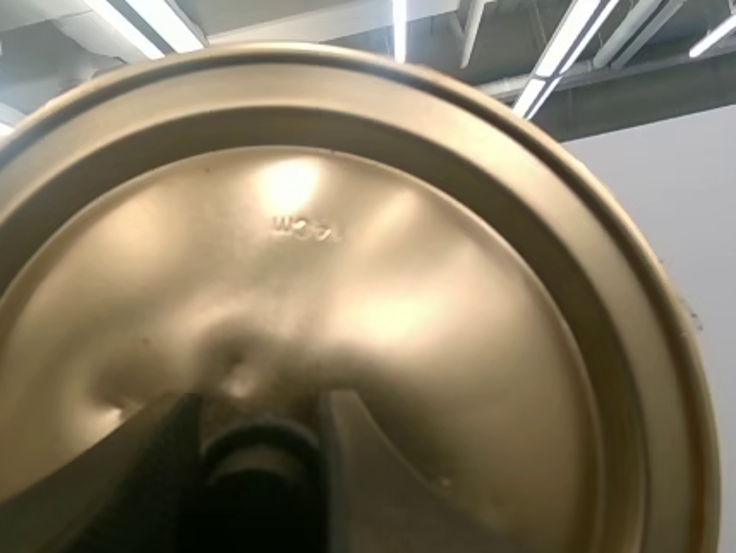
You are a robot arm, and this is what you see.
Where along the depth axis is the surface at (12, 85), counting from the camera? The depth is 3458 millimeters.
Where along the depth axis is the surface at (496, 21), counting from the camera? The depth is 4856 millimeters.
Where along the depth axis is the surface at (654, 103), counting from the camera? The depth is 5074 millimeters.
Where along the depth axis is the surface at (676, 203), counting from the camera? The depth is 474 millimeters.
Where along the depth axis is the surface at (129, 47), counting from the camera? The depth is 3280 millimeters.
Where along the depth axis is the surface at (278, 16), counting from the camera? The depth is 3699 millimeters.
